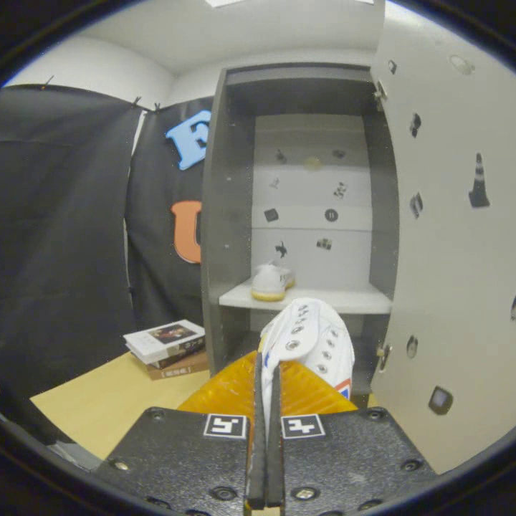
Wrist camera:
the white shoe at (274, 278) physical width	66mm
